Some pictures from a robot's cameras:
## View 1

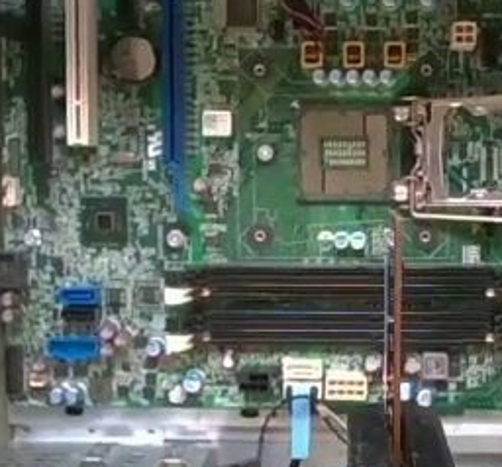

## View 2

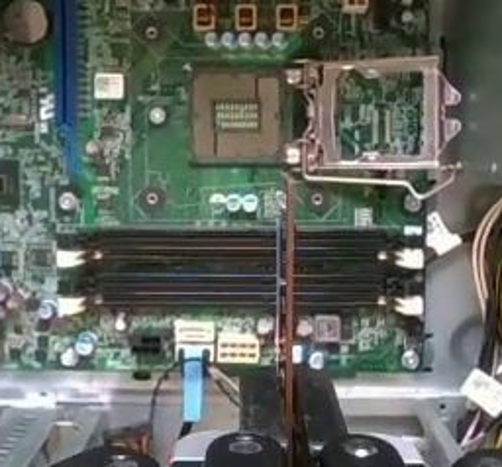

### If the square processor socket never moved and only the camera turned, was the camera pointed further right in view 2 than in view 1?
yes

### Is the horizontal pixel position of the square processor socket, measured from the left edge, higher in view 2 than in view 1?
no

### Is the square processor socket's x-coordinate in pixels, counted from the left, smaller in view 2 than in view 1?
yes

